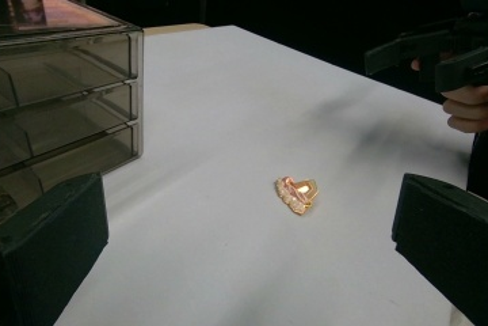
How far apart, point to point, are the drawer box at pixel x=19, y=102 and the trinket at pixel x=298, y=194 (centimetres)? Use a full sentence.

The straight-line distance between the drawer box and the trinket is 19.8 centimetres.

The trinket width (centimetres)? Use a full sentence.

For the trinket, the width is 2.9 centimetres.

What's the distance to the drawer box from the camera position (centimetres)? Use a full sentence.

The range from the camera to the drawer box is 15.3 centimetres.

